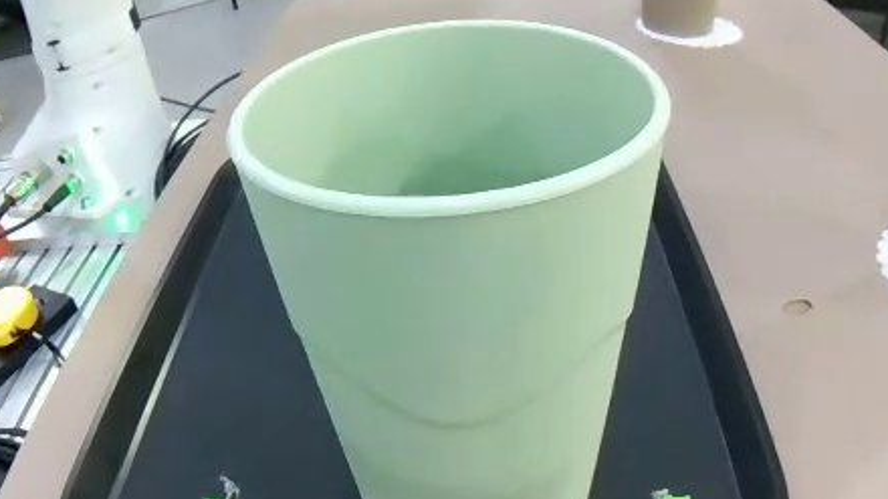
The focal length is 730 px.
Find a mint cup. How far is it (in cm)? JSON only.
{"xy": [493, 215], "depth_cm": 10.7}
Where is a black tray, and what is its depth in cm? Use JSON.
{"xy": [214, 396], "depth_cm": 30.0}
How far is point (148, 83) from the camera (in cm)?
67.9
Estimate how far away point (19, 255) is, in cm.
67.6
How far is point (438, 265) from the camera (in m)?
0.11
